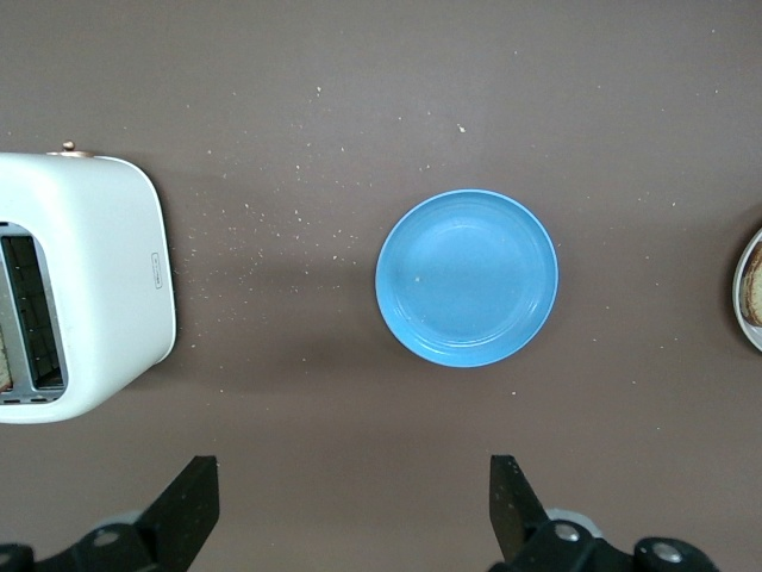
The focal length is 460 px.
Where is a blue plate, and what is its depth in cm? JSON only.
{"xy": [467, 271], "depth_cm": 51.6}
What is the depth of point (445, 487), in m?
0.59
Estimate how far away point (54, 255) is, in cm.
35.0
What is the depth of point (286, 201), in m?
0.50
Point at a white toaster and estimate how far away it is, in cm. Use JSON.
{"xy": [86, 279], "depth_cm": 36.7}
